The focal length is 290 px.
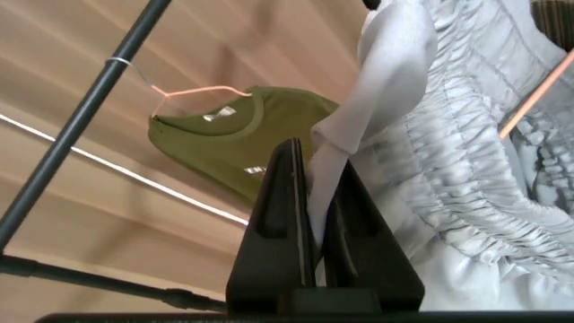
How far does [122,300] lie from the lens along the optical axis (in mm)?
744

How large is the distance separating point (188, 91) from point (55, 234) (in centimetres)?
42.1

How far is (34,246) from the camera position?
601mm

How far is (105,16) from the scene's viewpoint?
1.802 ft

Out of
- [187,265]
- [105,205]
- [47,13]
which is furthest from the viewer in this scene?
[187,265]

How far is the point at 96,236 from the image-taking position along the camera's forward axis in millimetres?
667

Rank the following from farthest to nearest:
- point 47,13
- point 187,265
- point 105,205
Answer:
point 187,265
point 105,205
point 47,13

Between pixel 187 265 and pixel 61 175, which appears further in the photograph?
pixel 187 265

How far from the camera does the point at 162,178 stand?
2.280 ft

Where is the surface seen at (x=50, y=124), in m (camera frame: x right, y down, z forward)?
(-0.444, -0.069, 0.547)

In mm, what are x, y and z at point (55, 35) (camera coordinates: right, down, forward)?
(-407, -221, 512)

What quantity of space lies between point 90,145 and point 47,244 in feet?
0.774

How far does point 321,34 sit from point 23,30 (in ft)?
2.107

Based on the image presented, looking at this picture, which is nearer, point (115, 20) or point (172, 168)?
point (115, 20)

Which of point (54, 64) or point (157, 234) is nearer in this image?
point (54, 64)

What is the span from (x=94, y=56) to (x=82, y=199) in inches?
11.67

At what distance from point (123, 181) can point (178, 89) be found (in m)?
0.241

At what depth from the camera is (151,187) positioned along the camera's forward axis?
0.681 meters

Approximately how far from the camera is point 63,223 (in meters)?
0.622

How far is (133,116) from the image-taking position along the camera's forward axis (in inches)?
24.66

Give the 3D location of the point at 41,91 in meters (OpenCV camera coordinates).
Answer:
(-0.443, -0.124, 0.525)

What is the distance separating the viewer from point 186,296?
0.553 meters

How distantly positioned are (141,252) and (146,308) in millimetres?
169
